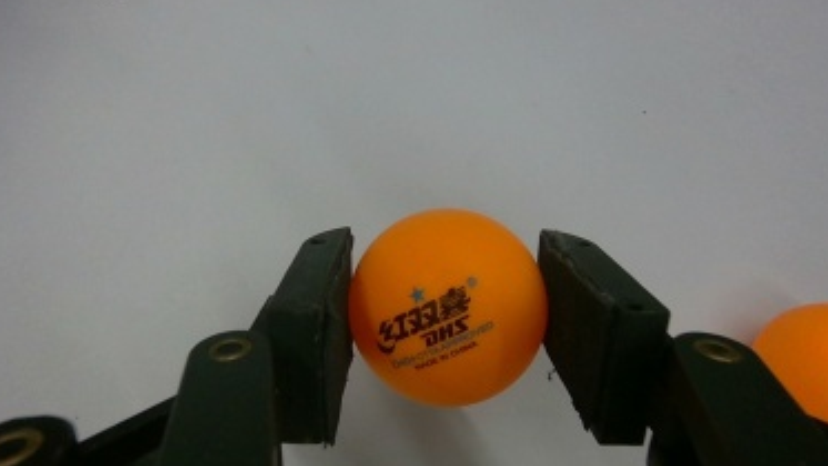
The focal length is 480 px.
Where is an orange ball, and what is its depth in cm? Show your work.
Position in the image: (447, 300)
Opposite edges: (379, 237), (517, 376)
Size in the image = √((517 − 379)² + (376 − 237)²) = 196 px
Real size ≈ 3.1 cm
Depth = focal length × real size / size in the image = 480 × 3.1 / 196 = 7.6 cm
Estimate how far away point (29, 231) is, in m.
0.145
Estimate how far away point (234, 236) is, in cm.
15.2
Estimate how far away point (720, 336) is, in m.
0.069
